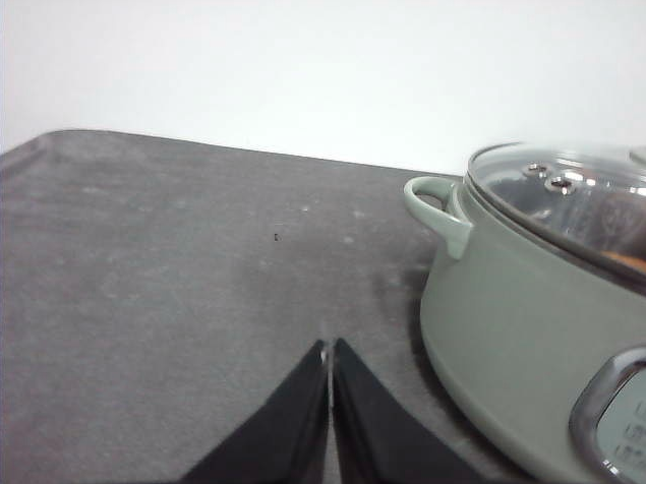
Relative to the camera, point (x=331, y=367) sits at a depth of 10 cm.
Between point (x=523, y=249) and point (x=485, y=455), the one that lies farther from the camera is point (x=485, y=455).
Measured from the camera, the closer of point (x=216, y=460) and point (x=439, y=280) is point (x=216, y=460).
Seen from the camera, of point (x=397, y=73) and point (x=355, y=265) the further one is point (x=397, y=73).
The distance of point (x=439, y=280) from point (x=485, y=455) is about 11 cm.
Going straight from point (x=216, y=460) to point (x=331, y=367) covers 4 cm.
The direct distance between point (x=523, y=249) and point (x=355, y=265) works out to 24 cm.
